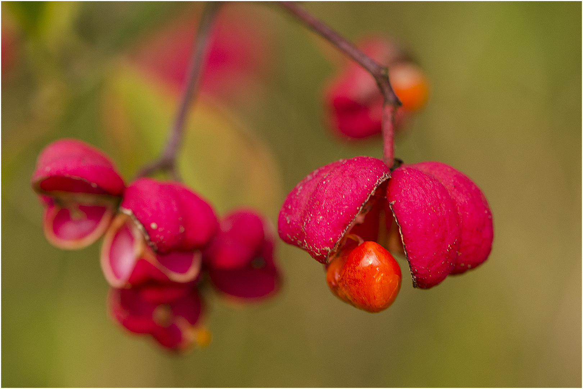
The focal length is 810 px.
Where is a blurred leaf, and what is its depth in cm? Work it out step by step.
Pixel: (203, 146)
Edge pixels: (105, 94), (280, 195)
Size in the image = √((280 − 105)² + (195 − 94)²) = 202 px
Physical size ≈ 2.2 cm
Depth = focal length × physical size ÷ size in the image = 810 × 2.2 ÷ 202 = 8.8 cm
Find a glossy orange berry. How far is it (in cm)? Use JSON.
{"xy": [365, 276], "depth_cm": 5.1}
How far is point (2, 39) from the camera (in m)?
0.093
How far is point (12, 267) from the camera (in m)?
0.108
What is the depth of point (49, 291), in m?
0.110
